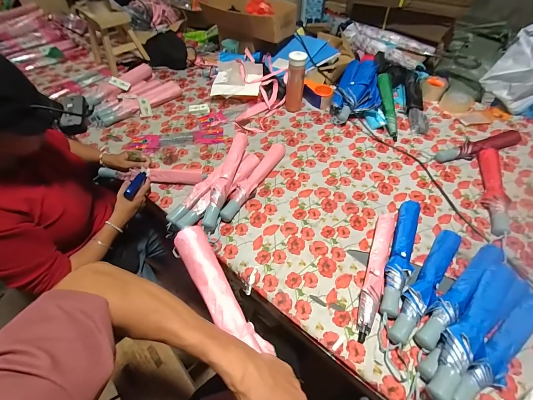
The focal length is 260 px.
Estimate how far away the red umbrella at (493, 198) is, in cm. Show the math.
Edge pixels: (483, 149), (504, 237)
Physical size: about 27.8 cm
Apparent size = sqrt((504 - 483)^2 + (237 - 149)^2) = 90 px
Depth = focal length * physical size / apparent size = 260 * 27.8 / 90 = 80.3 cm
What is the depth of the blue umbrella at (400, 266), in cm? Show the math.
Edge pixels: (414, 201), (387, 317)
Physical size: about 30.2 cm
Apparent size = sqrt((414 - 387)^2 + (317 - 201)^2) = 119 px
Depth = focal length * physical size / apparent size = 260 * 30.2 / 119 = 66.0 cm
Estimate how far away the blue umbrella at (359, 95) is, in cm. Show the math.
Edge pixels: (373, 59), (335, 124)
Physical size: about 30.5 cm
Apparent size = sqrt((373 - 335)^2 + (124 - 59)^2) = 75 px
Depth = focal length * physical size / apparent size = 260 * 30.5 / 75 = 105.7 cm
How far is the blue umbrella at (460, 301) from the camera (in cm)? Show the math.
Edge pixels: (498, 246), (418, 345)
Physical size: about 29.3 cm
Apparent size = sqrt((498 - 418)^2 + (345 - 246)^2) = 127 px
Depth = focal length * physical size / apparent size = 260 * 29.3 / 127 = 60.0 cm
